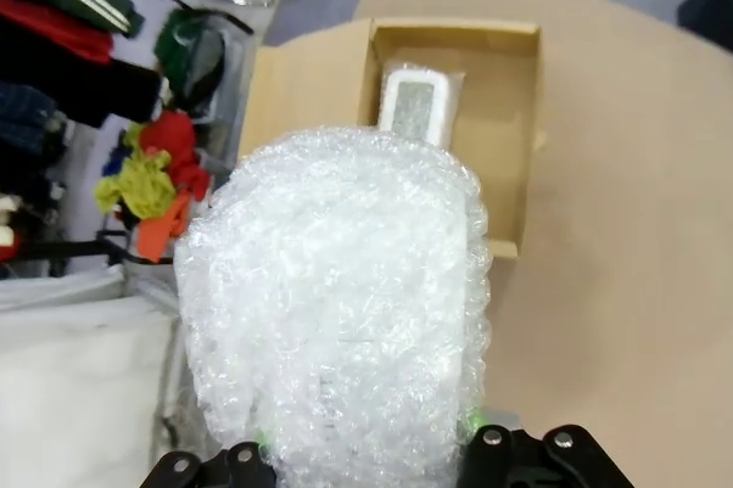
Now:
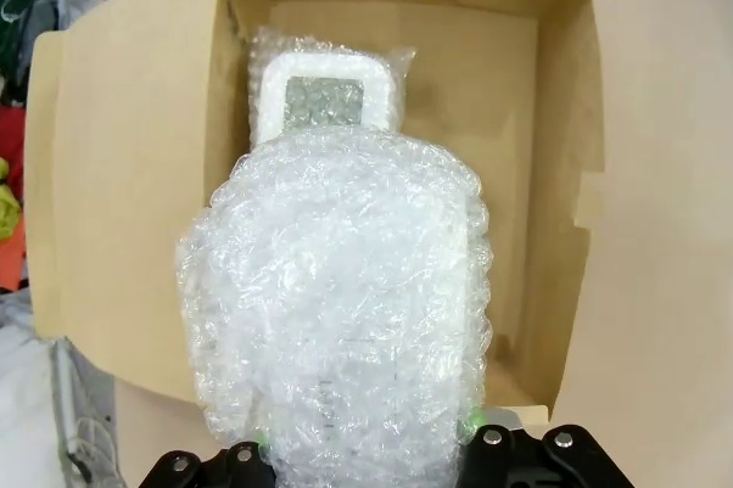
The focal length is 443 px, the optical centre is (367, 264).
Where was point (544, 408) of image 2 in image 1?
[514, 246]
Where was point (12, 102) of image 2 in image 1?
[177, 110]
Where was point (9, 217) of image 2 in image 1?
[163, 200]
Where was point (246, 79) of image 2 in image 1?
[380, 82]
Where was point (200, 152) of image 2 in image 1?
[355, 106]
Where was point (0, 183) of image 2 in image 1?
[162, 170]
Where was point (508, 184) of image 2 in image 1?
[516, 148]
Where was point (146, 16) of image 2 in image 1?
[332, 45]
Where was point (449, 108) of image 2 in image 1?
[485, 107]
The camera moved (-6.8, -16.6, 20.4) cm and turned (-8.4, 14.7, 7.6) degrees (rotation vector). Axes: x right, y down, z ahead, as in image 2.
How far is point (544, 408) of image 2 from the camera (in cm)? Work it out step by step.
Match in image 1: (514, 246)
Lens distortion: too large to triangulate
Depth ≈ 21.5 cm
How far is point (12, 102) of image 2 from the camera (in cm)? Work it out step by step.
Match in image 1: (177, 110)
Lens distortion: too large to triangulate
Depth ≈ 96.8 cm
